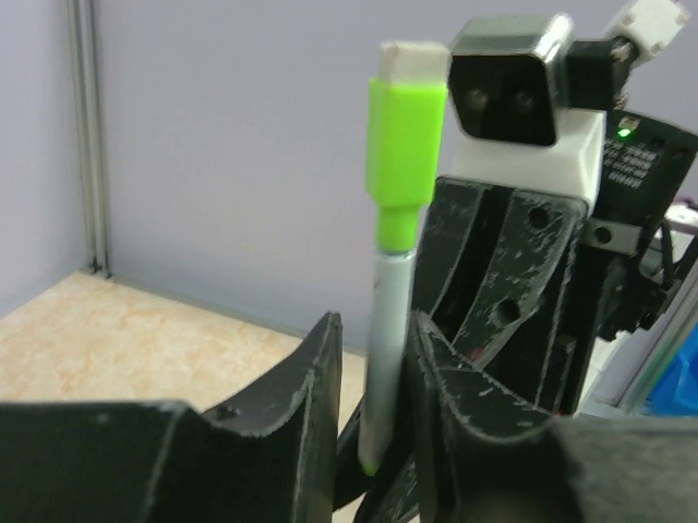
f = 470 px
### the depth at the spot at (452,132)? No need to be exact. Reply in plain English.
The spot at (452,132) sits about 700 millimetres away.

### Depth estimate for the spot at (556,46), please. No need to be exact. Reply in plain English.
I'd say 150 millimetres.

### Depth estimate for the spot at (622,187), please. No need to be exact. Reply in plain English.
Around 206 millimetres.

